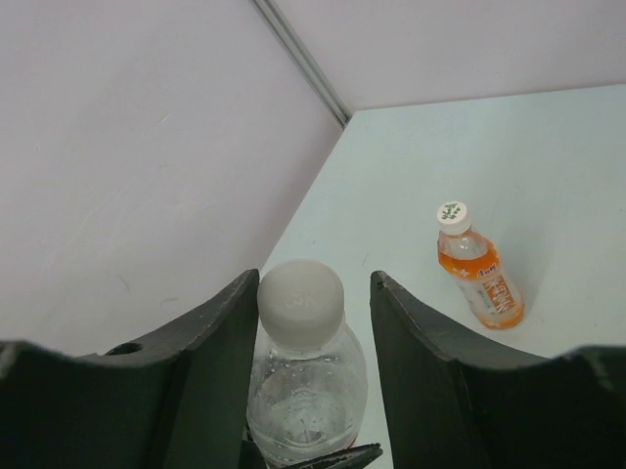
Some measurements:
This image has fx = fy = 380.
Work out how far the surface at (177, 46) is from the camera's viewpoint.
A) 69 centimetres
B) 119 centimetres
A
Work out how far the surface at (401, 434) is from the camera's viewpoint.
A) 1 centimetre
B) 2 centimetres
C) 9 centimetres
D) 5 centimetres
C
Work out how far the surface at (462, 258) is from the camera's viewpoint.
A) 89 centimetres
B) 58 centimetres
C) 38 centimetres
C
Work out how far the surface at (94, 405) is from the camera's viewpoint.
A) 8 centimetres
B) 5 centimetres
B
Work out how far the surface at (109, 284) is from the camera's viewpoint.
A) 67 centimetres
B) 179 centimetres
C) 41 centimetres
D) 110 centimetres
A
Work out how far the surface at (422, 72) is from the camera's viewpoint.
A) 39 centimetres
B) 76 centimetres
B
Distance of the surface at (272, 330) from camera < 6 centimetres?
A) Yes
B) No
B
